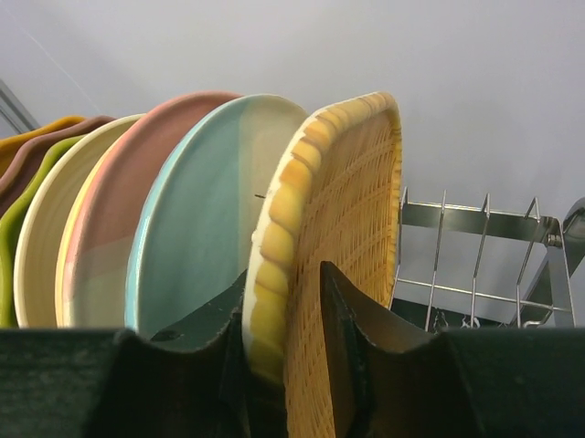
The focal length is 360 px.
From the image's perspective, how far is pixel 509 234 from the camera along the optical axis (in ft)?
0.913

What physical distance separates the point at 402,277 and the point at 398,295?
6.0 cm

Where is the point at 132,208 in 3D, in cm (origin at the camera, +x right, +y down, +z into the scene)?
(-6.8, -0.6, 14.9)

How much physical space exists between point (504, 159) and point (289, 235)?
35.3 centimetres

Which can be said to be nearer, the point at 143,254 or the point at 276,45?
the point at 143,254

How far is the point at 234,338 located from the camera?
3.03 inches

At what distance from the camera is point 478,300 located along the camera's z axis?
0.559 metres

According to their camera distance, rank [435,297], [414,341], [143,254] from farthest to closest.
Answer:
[435,297]
[143,254]
[414,341]

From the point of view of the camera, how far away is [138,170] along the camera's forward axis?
5.99 inches

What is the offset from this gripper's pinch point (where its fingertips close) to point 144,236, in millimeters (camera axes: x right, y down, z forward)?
(-51, -15, -25)

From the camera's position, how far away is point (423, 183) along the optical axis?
16.66 inches

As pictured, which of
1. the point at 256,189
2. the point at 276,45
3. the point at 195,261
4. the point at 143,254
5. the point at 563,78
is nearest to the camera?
the point at 143,254

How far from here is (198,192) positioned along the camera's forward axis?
148 millimetres

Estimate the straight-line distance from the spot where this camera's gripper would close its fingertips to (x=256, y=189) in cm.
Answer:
5.6

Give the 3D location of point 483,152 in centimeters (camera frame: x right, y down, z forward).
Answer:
(19.3, -7.2, 36.5)

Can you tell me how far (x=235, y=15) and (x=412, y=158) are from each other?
0.240 meters

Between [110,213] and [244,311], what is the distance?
8.9cm

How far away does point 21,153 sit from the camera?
0.201 metres

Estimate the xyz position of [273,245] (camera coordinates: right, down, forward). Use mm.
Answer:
(-6, 5, 89)

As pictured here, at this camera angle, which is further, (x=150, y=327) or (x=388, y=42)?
(x=388, y=42)

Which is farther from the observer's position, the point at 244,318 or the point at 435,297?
the point at 435,297

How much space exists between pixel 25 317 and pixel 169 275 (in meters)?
0.083

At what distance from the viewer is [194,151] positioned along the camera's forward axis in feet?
0.471

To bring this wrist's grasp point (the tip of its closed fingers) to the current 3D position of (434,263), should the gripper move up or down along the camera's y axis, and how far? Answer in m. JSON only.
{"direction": "down", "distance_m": 0.041}

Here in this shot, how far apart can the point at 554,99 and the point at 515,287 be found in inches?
11.49

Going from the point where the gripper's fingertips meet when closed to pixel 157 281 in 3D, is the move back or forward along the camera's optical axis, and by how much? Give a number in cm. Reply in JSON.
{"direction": "back", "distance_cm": 2.1}

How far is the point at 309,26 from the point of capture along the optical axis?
33.8cm
